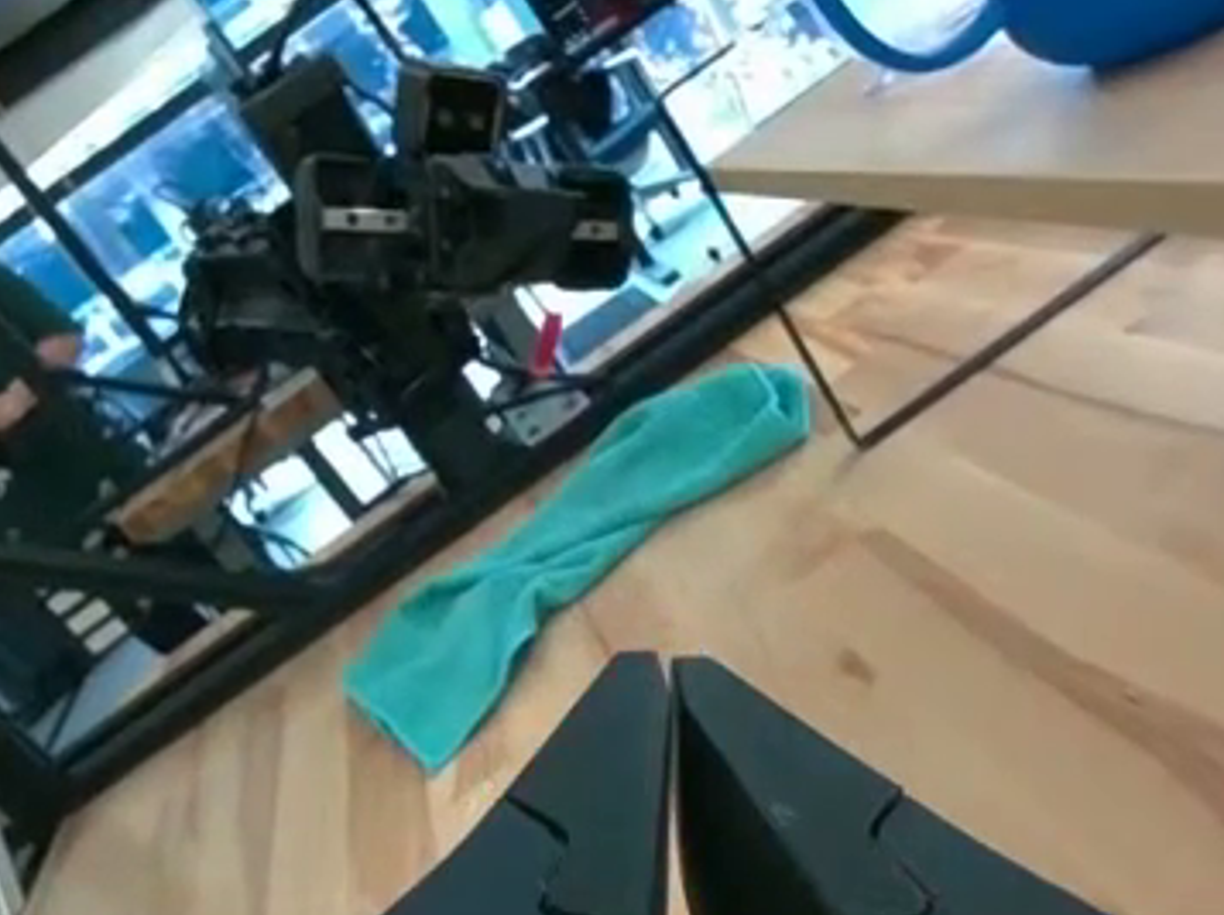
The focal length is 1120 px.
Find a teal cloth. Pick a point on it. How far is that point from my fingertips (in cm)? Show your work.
Where the fingertips would meet: at (692, 701), depth: about 10.9 cm
Teal cloth: at (701, 433), depth: about 57.2 cm
Forward = object depth - fingertip depth = 57.2 - 10.9 = 46.3 cm
Right of the fingertips: about 4.9 cm
Down from the fingertips: about -5.8 cm
Straight-line distance = sqrt(forward^2 + right^2 + down^2) = sqrt(46.3^2 + 4.9^2 + (-5.8)^2) = 46.9 cm
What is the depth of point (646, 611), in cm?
50.3
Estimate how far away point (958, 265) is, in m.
0.617
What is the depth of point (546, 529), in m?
0.599
